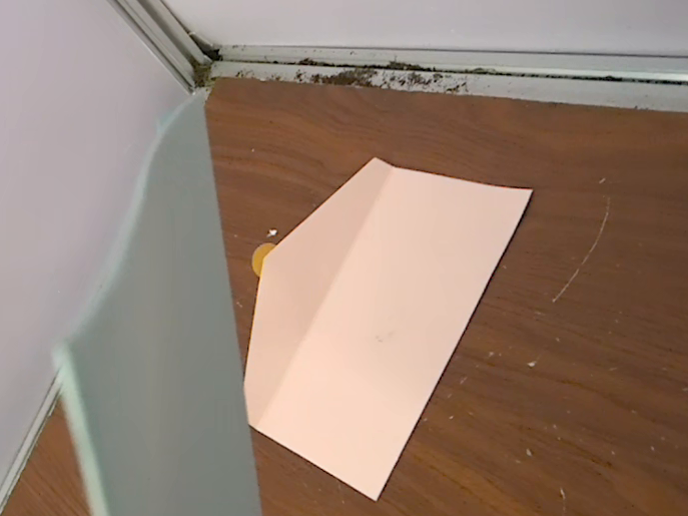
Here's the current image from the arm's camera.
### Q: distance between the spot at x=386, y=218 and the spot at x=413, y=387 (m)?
Straight line: 0.144m.

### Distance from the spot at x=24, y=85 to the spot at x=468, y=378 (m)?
Close to 0.463m.

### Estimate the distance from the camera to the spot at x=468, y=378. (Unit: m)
I'd estimate 0.504m.

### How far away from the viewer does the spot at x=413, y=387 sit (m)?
0.513m or so.

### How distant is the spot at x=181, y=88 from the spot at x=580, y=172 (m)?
It comes to 0.424m.

